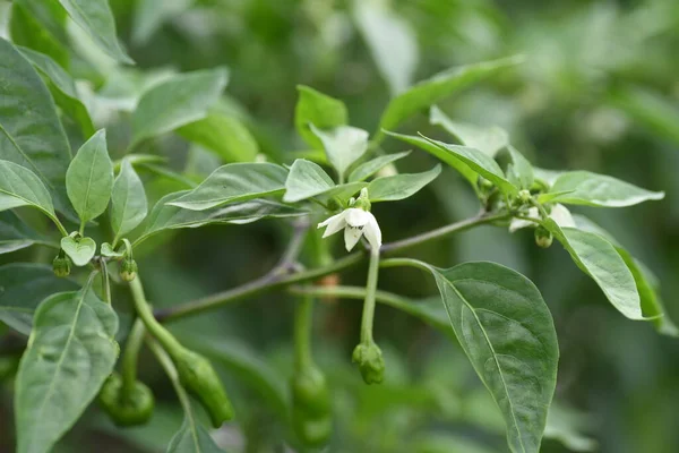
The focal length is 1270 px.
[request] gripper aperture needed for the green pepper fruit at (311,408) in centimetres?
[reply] 1.2
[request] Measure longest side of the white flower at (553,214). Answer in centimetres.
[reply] 1.8
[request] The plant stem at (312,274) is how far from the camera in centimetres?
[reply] 38.4
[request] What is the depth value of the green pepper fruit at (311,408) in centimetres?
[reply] 41.9
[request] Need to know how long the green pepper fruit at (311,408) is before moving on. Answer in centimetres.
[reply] 2.7
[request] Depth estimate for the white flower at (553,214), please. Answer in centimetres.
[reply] 36.6
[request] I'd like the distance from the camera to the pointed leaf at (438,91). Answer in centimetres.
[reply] 41.9
